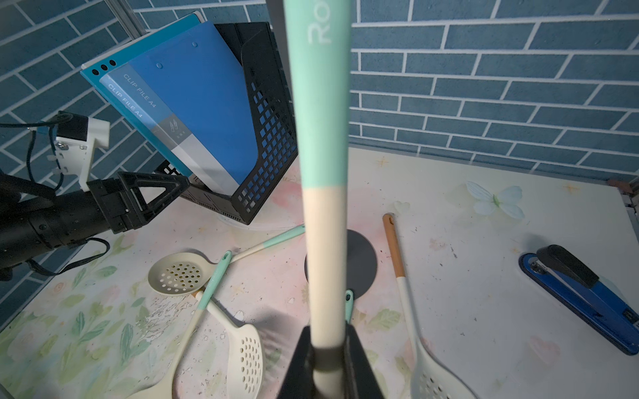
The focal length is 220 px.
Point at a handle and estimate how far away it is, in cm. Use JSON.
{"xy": [389, 220], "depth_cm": 46.4}
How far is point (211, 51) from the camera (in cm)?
46.1
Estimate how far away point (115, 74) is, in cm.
34.6
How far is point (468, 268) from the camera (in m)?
0.406
